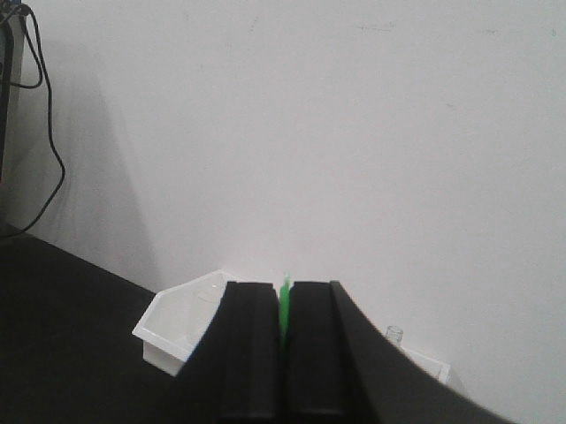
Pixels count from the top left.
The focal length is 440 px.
The camera sees point column 162, row 44 at a depth of 38 inches.
The estimated depth of point column 128, row 361 from the camera is 29 inches.
Relative to the camera, point column 373, row 29 sits at a depth of 30 inches.
